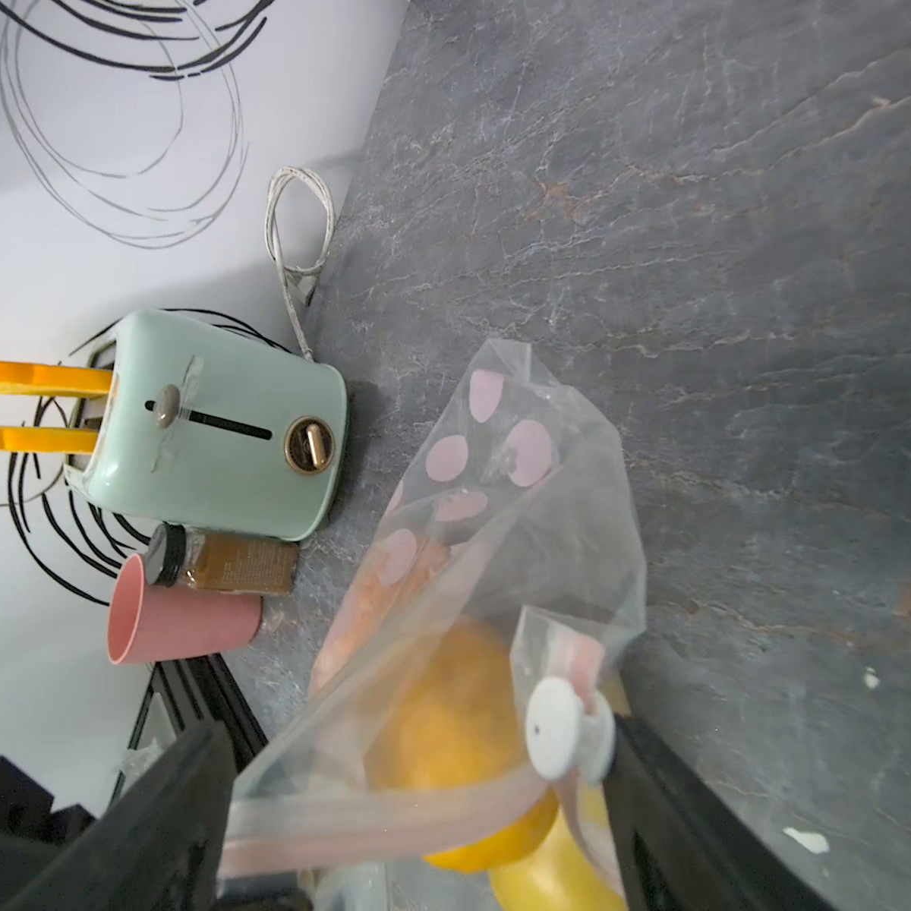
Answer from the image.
Tapping the pink cup @ (175,624) on its left edge sends it which way, away from the centre or toward the centre of the image?
toward the centre
If this camera image were flipped horizontally twice, which side of the white slider @ (557,729) would the pink cup @ (175,624) be on: right or left?
left
If you edit the photo so the brown jar @ (229,562) and the white slider @ (557,729) trade places, would the brown jar @ (229,562) then be on the right or left of the white slider @ (557,729)?
right
To line up the gripper with the brown jar @ (229,562), which way, right or left, should the brown jar @ (229,562) be moved in the camera's view?
right
